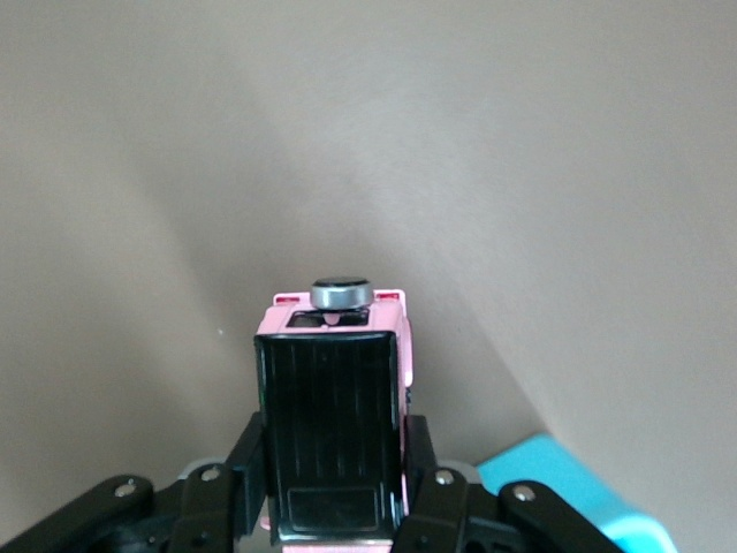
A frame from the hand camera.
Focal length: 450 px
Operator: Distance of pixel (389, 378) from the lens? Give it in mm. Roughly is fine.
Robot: 131 millimeters
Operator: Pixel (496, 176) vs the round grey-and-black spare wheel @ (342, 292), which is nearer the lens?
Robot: the round grey-and-black spare wheel @ (342, 292)
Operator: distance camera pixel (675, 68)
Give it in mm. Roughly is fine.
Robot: 253 millimeters
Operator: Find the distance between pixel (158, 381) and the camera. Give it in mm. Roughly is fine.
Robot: 280 millimeters
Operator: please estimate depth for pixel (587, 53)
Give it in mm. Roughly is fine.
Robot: 254 millimeters
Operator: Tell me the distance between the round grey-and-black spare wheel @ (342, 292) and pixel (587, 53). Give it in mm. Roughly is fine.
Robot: 219 millimeters
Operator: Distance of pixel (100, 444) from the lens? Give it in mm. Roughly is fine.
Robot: 286 millimeters
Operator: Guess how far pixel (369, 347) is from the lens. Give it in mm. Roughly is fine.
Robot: 129 millimeters
